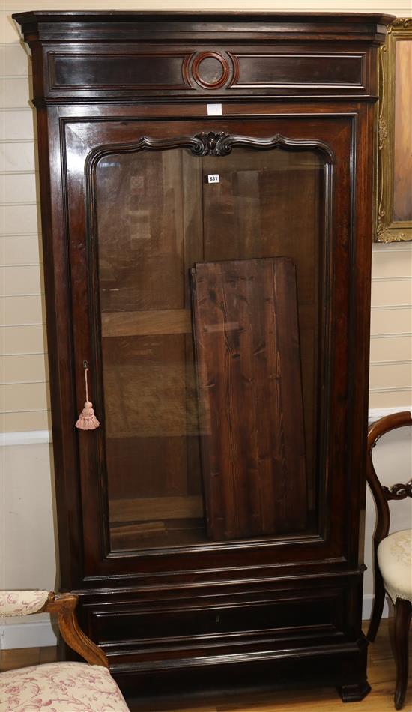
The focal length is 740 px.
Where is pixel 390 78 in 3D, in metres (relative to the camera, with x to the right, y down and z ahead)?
(0.57, -0.86, 2.29)

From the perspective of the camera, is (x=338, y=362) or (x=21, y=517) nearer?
(x=338, y=362)

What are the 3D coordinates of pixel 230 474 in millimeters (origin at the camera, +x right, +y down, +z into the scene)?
(66, 319, 2004)

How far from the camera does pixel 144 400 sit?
1950 mm

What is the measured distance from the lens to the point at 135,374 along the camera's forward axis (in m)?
1.94

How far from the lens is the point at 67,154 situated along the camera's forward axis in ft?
5.82

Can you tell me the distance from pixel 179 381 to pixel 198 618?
2.22ft

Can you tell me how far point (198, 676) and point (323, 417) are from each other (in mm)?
821

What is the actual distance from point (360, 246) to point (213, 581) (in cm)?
99

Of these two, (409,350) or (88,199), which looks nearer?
(88,199)

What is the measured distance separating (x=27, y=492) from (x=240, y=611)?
797 mm

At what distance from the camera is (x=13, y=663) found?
2.38 meters

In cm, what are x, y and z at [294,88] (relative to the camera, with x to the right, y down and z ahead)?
(22, -65, 181)

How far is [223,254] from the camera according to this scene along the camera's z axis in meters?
1.92

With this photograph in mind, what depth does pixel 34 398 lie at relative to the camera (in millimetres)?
2326

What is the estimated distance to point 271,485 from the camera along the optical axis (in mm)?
2020

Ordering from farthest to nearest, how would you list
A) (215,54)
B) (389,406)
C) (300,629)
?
(389,406)
(300,629)
(215,54)

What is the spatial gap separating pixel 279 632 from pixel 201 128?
54.8 inches

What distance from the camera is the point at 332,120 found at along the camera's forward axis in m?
1.85

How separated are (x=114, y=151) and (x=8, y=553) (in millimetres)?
1380

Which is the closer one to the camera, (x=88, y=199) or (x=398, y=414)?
(x=88, y=199)

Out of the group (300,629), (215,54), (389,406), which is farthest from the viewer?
(389,406)

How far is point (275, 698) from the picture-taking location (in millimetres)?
2193
